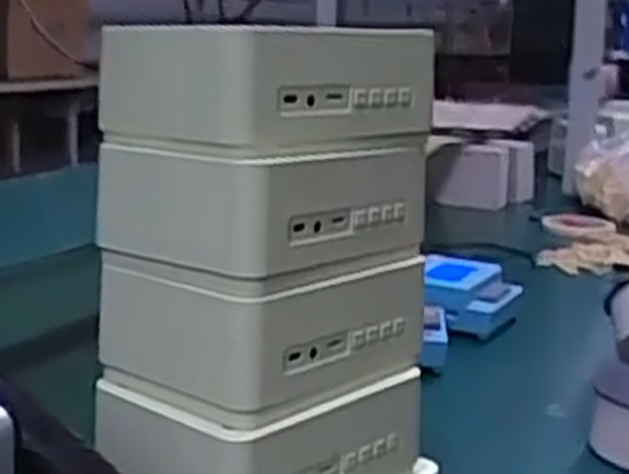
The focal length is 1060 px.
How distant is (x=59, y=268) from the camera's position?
1157mm

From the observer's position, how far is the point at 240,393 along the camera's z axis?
17.96 inches

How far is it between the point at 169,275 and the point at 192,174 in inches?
2.00

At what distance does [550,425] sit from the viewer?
0.79 m

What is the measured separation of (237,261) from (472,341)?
0.54 meters

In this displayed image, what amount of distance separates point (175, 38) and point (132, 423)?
6.91 inches

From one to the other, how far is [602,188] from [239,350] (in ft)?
3.73

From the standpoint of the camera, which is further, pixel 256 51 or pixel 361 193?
pixel 361 193

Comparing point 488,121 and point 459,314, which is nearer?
point 459,314

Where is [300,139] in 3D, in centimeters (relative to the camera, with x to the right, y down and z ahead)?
(-0.6, -4.2, 46.3)

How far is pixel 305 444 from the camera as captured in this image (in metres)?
0.48

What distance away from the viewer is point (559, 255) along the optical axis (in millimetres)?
1285

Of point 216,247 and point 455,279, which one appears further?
point 455,279

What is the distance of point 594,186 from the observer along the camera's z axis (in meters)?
1.50

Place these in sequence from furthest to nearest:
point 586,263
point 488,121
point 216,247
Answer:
1. point 488,121
2. point 586,263
3. point 216,247

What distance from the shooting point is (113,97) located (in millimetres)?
485

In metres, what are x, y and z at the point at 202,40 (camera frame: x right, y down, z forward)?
(-0.047, -0.082, 0.441)

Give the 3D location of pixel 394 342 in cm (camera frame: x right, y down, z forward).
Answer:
(3.9, 5.2, 52.6)

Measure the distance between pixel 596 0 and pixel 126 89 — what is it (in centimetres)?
120.2

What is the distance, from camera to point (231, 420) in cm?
45.8

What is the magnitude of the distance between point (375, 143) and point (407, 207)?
0.130ft

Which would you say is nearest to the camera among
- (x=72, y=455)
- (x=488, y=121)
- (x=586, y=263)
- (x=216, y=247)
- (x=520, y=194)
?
(x=72, y=455)

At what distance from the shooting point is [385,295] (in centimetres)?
51.8
